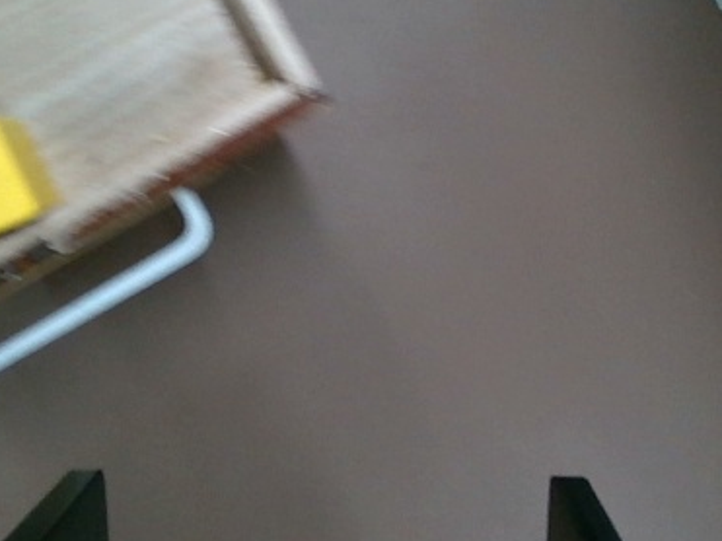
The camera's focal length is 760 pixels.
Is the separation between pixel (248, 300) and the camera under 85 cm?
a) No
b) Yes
b

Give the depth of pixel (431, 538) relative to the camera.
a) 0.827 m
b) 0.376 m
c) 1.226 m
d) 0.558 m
d

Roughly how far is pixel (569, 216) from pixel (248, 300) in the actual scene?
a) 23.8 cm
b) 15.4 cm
a

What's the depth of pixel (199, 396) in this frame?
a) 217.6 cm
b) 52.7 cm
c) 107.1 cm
b

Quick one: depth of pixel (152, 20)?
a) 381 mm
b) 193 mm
a

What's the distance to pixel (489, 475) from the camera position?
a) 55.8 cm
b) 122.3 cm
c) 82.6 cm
a

